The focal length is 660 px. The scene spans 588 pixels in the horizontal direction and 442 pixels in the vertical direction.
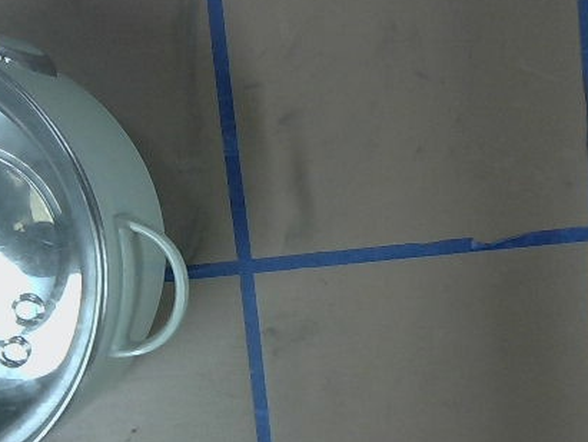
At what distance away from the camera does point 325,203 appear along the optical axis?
0.45m

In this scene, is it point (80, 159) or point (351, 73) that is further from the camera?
point (351, 73)

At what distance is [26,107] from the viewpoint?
31.9cm

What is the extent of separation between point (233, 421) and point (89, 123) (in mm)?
232

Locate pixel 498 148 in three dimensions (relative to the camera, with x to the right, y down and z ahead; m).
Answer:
(0.134, -0.048, 0.439)

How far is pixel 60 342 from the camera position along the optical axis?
0.35 metres

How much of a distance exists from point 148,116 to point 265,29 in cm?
9.7

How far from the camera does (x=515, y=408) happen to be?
452 mm

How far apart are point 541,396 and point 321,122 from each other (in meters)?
0.24

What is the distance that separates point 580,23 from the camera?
430mm

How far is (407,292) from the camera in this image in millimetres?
449

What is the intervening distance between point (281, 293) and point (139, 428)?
0.14m

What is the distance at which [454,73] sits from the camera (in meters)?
0.44

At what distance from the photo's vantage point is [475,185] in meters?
0.44

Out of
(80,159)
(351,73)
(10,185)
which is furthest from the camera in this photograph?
(351,73)

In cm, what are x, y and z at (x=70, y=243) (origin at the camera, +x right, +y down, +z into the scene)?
(-11.4, 1.2, 33.6)

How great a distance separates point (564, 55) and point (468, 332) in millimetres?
192

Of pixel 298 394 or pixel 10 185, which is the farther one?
pixel 298 394

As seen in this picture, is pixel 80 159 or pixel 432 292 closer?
pixel 80 159

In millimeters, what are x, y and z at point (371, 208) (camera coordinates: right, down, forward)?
(52, -9, 446)

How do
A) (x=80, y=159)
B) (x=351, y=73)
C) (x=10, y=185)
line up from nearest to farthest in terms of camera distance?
(x=80, y=159), (x=10, y=185), (x=351, y=73)

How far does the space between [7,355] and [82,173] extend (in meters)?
0.12

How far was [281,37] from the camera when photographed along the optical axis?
43.9 centimetres
